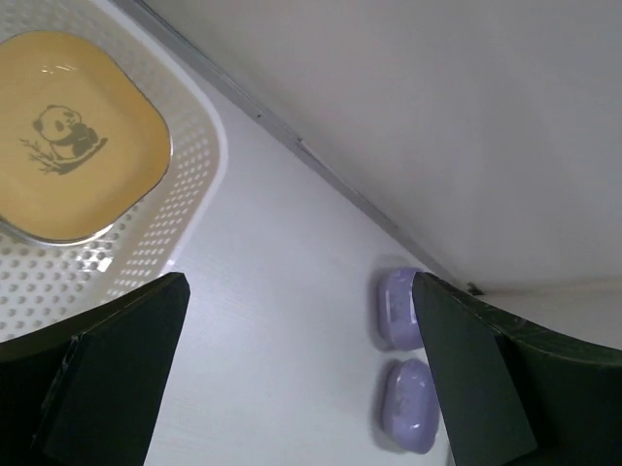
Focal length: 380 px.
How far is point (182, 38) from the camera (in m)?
0.47
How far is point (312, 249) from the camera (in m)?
0.56
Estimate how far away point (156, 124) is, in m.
0.33
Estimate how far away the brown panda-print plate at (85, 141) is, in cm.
30.4
